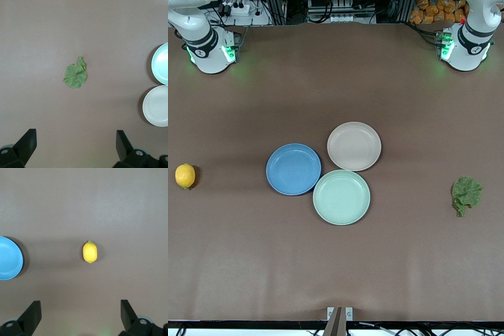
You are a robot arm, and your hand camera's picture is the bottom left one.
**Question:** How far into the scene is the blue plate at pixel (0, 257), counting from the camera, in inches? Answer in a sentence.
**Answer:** Seen from the camera, the blue plate at pixel (0, 257) lies at a depth of 24 in.

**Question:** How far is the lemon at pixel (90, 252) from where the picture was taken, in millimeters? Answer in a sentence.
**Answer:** In this image, the depth of the lemon at pixel (90, 252) is roughly 541 mm.

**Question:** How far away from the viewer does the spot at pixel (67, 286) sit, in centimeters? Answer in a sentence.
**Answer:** The estimated depth of the spot at pixel (67, 286) from the camera is 64 cm.

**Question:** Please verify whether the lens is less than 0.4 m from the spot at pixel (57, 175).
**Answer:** No.

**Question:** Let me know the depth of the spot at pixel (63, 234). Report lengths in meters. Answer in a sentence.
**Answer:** In this image, the depth of the spot at pixel (63, 234) is roughly 0.59 m.

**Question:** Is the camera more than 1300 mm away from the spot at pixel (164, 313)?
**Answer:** No.

